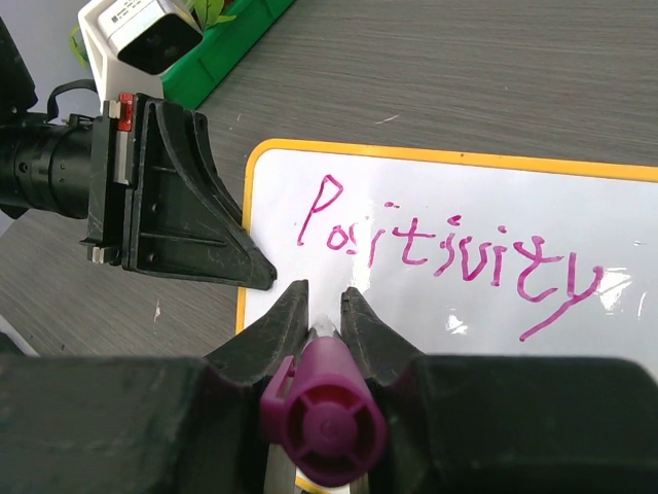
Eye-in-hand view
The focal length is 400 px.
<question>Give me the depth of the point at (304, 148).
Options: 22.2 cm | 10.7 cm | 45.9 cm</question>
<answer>22.2 cm</answer>
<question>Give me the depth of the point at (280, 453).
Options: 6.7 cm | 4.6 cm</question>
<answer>6.7 cm</answer>
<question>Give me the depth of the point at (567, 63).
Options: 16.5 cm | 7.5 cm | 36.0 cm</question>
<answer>36.0 cm</answer>
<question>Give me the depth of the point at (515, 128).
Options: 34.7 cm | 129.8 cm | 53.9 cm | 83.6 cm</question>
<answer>34.7 cm</answer>
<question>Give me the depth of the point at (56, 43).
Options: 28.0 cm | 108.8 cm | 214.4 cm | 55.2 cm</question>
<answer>55.2 cm</answer>
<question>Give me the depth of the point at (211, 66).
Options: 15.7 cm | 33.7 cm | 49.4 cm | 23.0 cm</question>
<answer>49.4 cm</answer>
